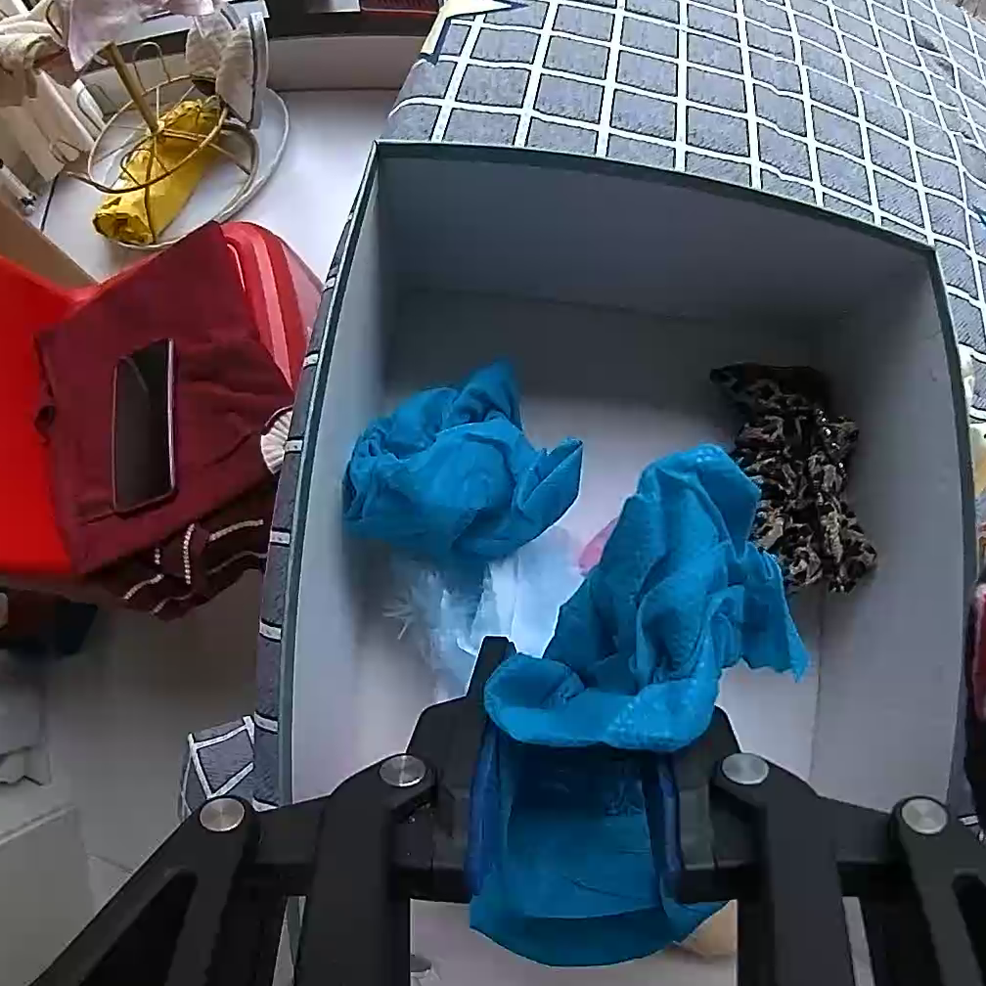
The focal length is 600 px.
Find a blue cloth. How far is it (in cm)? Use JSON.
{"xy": [442, 479], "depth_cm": 17.5}
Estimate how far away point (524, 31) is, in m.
0.278
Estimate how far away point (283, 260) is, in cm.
51.0
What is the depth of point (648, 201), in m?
0.181
